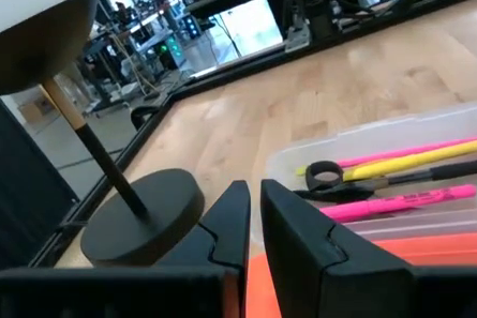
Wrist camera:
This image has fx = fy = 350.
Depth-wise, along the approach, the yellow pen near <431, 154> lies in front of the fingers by 0.181 m.
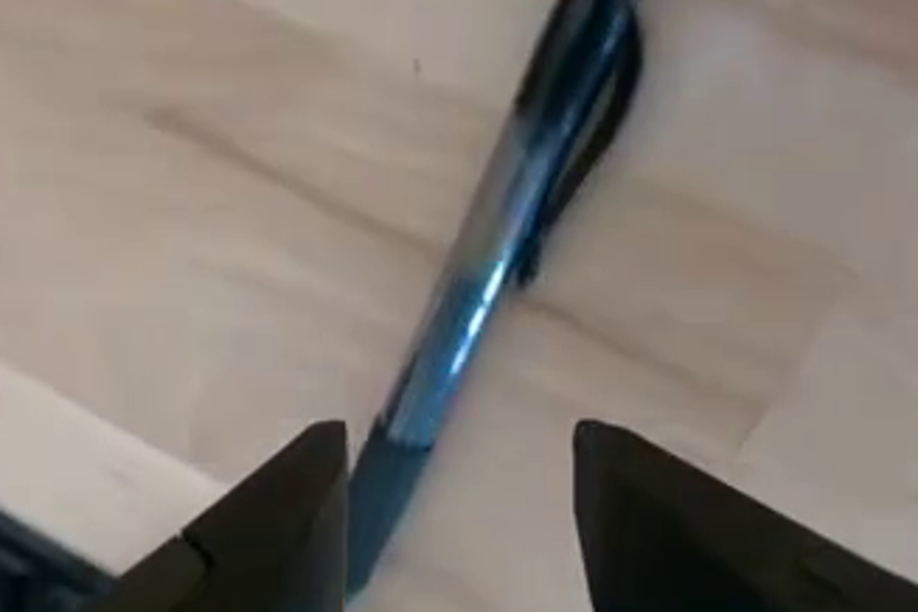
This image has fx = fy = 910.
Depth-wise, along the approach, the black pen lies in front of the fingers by 0.033 m.
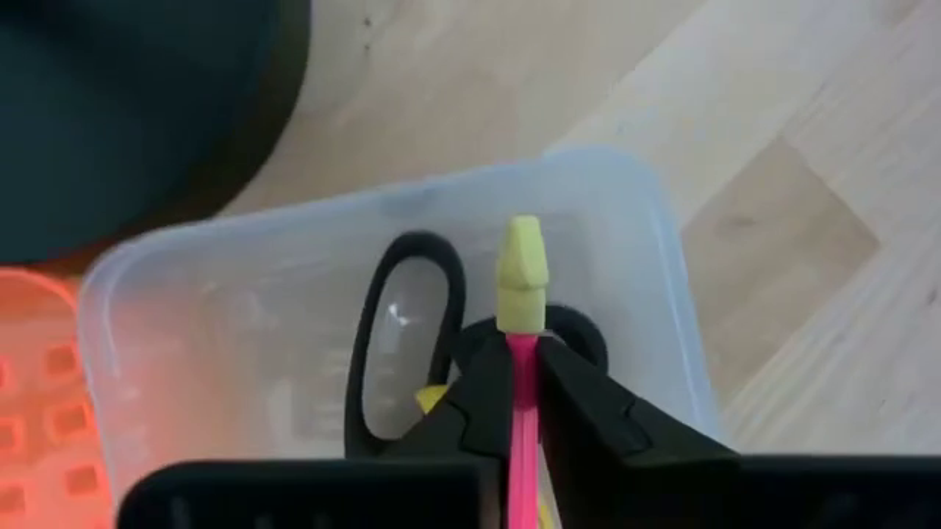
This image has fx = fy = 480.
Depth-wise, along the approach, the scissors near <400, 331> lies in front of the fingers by 0.021 m.
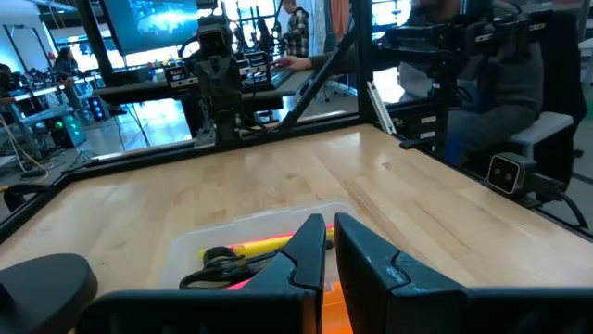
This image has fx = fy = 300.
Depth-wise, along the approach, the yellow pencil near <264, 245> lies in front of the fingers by 0.201 m.
